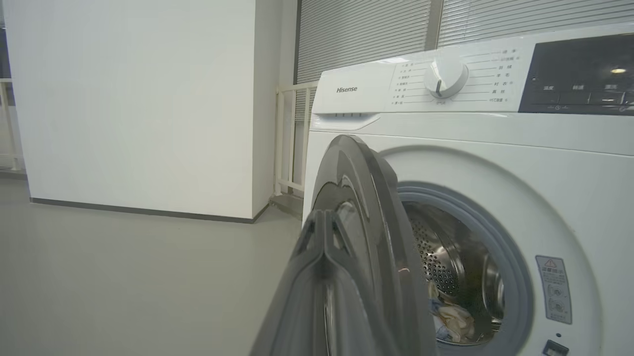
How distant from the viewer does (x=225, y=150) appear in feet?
5.17

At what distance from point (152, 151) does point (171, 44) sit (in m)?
0.66

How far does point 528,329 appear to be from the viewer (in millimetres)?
313

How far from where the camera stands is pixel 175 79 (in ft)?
4.83

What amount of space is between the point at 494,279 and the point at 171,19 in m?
1.90

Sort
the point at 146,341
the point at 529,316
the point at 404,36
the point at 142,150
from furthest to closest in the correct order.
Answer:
the point at 142,150 > the point at 404,36 > the point at 146,341 > the point at 529,316

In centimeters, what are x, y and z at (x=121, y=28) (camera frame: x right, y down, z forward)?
(-114.6, -99.7, 137.5)

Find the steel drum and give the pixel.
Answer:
(436, 256)

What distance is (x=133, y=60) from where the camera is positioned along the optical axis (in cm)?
142.9

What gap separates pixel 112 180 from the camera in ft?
5.14

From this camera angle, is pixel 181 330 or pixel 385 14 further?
pixel 385 14

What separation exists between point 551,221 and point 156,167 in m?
1.86

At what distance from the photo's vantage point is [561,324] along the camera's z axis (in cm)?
28.6

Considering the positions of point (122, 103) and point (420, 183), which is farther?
point (122, 103)

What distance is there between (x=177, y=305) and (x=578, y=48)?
4.266ft

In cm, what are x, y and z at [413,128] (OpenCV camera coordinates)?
(16.3, -11.5, 40.1)

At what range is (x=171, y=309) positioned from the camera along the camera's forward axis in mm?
969

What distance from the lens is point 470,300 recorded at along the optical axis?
383 millimetres
